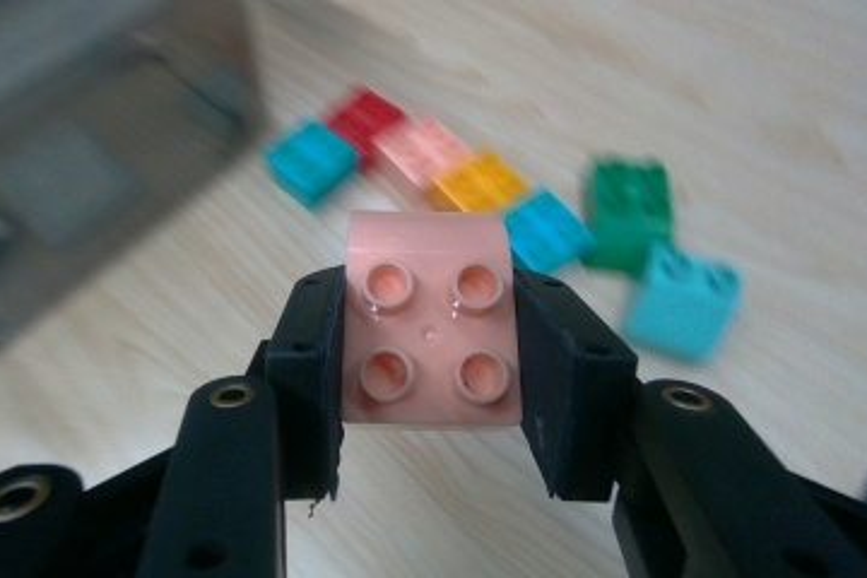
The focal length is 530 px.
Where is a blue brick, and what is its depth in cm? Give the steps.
Position in the image: (314, 160)
Endpoints: (283, 186), (338, 136)
Apparent size = √((338 - 283)² + (186 - 136)²) = 74 px
Actual size ≈ 3.5 cm
Distance from the camera = focal length · actual size / apparent size = 530 · 3.5 / 74 = 25.1 cm
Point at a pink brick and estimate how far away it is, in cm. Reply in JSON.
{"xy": [429, 331], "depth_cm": 10.0}
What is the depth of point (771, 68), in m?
0.275
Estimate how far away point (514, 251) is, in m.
0.216
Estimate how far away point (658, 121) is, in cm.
26.4
